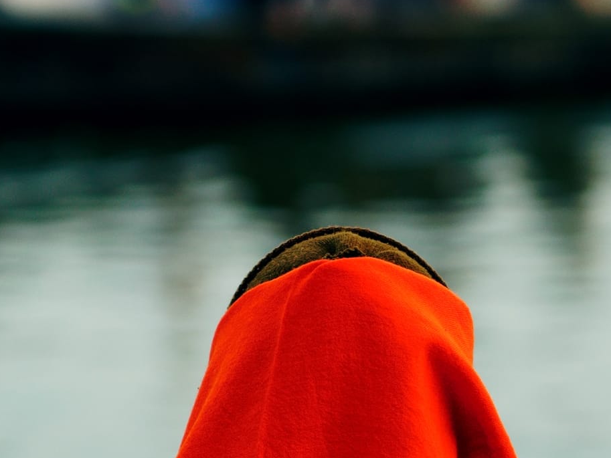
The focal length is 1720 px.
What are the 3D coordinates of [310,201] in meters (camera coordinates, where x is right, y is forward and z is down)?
(0.03, 9.85, -0.16)

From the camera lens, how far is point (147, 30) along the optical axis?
13.4 m

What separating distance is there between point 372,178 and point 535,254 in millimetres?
2778

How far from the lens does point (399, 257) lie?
3.37ft

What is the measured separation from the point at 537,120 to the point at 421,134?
1271mm

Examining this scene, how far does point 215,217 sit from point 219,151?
3256 millimetres

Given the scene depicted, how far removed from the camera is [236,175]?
444 inches

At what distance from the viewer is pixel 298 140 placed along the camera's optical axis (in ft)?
42.9

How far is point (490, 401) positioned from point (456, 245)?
725 centimetres

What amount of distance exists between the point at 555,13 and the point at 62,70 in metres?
4.12

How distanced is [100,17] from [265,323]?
496 inches

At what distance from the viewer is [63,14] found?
13.3 m

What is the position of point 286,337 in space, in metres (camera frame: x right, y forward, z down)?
(-0.01, 0.97, 0.06)

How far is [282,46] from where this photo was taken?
45.1 feet

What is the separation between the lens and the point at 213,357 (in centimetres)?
107

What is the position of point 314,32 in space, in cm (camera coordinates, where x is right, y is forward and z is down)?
(7, 1372, -156)

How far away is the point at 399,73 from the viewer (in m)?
14.2

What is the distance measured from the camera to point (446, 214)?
30.1 ft
